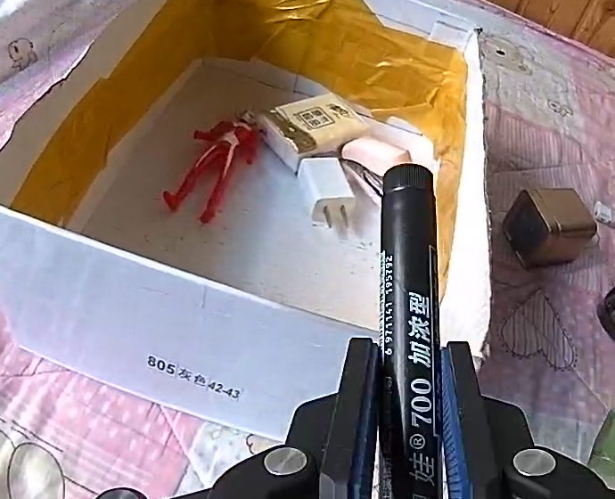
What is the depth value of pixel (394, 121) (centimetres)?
47.3

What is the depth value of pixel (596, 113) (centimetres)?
59.1

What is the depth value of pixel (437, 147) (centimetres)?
43.2

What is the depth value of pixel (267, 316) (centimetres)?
19.6

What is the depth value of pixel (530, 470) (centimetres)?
7.5

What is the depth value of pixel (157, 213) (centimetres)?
36.0

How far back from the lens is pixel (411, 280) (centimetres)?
12.3

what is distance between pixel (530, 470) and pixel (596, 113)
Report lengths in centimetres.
63.9

